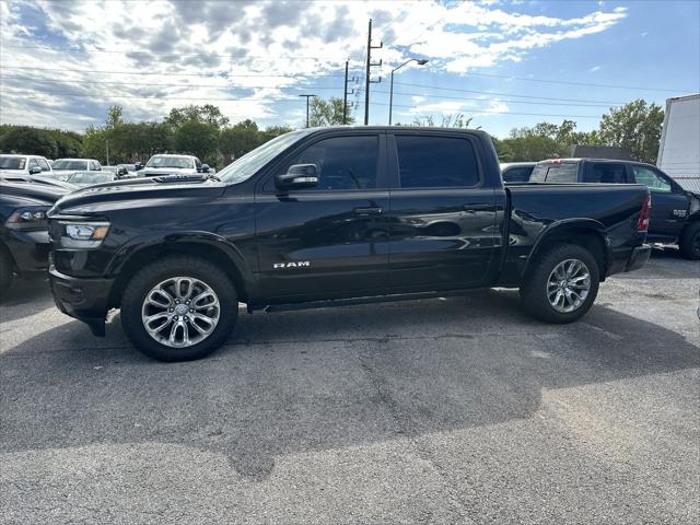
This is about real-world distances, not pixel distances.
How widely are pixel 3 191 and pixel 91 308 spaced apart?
10.5ft

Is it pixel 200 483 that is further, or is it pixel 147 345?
pixel 147 345

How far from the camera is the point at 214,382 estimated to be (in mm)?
3562

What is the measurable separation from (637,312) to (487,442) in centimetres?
399

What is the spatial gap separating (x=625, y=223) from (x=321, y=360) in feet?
12.2

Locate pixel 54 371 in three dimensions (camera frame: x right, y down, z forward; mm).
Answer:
(-2297, 845, 3689)

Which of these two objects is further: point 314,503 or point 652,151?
point 652,151

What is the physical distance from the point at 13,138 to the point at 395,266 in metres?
79.7

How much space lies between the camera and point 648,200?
17.4ft

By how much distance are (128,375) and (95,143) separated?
78.7m

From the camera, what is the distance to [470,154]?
186 inches

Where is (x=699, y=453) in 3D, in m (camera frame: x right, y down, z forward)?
(2.09, 1.14, 2.85)

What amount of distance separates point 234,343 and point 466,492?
8.48ft

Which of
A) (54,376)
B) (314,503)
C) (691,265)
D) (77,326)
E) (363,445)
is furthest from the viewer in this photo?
(691,265)

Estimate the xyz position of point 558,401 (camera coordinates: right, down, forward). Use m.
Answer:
(1.49, 1.00, 3.39)

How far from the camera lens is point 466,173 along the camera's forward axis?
184 inches

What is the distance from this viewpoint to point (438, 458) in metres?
2.69

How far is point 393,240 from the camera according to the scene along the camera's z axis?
4320 mm

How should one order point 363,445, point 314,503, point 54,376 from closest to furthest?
point 314,503, point 363,445, point 54,376

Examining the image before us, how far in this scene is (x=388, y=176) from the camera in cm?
435

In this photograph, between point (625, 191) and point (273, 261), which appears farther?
point (625, 191)

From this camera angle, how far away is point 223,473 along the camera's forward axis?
252cm

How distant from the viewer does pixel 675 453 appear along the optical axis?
9.30 feet
